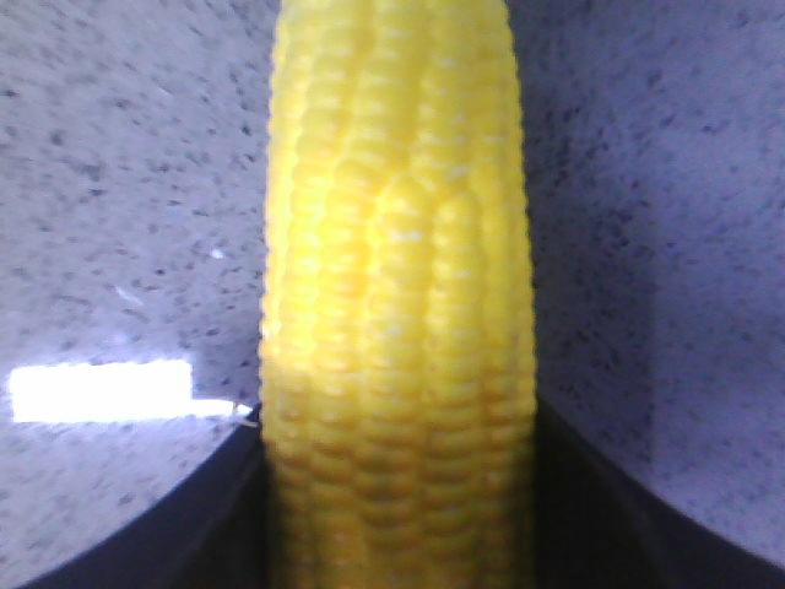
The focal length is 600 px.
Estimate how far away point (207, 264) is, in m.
0.145
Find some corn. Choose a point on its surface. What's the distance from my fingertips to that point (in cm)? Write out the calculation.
Where the fingertips would meet: pixel (404, 446), depth ~ 11.7 cm
Corn: pixel (396, 349), depth ~ 8.4 cm
Ahead = object depth - fingertip depth = 8.4 - 11.7 = -3.3 cm
Right of the fingertips ~ -0.2 cm
Down from the fingertips ~ -2.2 cm
Total distance = sqrt(ahead**2 + right**2 + down**2) = sqrt((-3.3)**2 + (-0.2)**2 + (-2.2)**2) = 4.0 cm
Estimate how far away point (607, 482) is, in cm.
8.1
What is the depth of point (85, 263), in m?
0.144
